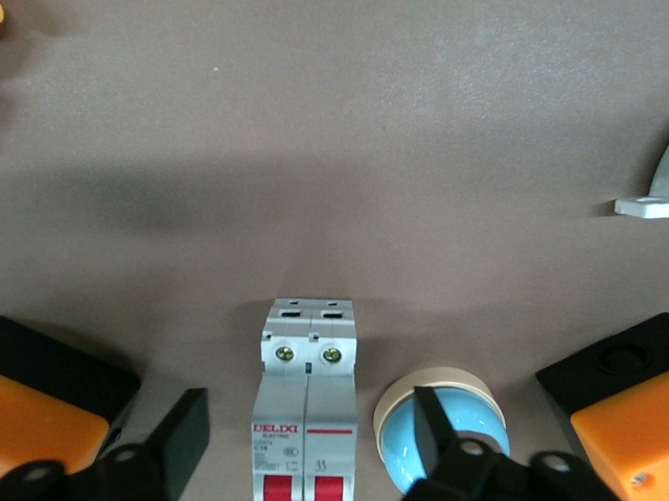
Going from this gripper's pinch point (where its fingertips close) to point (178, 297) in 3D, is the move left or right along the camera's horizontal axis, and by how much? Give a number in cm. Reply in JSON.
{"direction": "left", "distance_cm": 6.4}

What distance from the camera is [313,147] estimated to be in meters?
0.17

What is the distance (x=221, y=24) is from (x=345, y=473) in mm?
173

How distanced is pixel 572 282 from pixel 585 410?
5.6cm

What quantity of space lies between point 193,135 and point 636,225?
19.8 centimetres

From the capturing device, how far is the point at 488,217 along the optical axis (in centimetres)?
17.9

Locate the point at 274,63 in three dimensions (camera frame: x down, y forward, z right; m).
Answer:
(-0.076, 0.161, -0.025)

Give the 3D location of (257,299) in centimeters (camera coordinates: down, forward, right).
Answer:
(2.2, 18.9, -3.7)

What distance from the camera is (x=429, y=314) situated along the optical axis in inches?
7.54

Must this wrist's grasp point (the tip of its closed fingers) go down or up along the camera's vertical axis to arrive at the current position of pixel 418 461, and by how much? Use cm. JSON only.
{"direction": "down", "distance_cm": 2.9}

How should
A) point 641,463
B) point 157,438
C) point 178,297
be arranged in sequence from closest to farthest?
point 157,438
point 641,463
point 178,297

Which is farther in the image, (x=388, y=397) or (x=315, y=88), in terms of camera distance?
(x=388, y=397)

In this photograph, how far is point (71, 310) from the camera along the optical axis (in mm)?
191

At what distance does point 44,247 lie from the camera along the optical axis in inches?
7.17

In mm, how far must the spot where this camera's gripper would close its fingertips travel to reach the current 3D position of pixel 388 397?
51

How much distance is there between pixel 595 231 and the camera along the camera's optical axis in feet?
0.59

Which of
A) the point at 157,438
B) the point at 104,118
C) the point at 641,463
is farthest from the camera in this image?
the point at 104,118

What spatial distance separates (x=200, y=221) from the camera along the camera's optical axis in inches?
7.04

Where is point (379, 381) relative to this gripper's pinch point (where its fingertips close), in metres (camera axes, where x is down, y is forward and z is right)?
(0.005, 0.038, 0.032)

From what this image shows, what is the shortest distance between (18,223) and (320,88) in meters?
0.15

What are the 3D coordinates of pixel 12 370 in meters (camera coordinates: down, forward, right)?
(0.050, 0.170, -0.138)

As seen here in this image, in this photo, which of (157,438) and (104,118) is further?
(104,118)

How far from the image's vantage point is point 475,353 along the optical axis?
197mm

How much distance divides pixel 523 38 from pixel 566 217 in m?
0.08

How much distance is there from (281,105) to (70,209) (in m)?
0.10

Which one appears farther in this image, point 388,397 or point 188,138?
point 388,397

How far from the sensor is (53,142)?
0.555ft
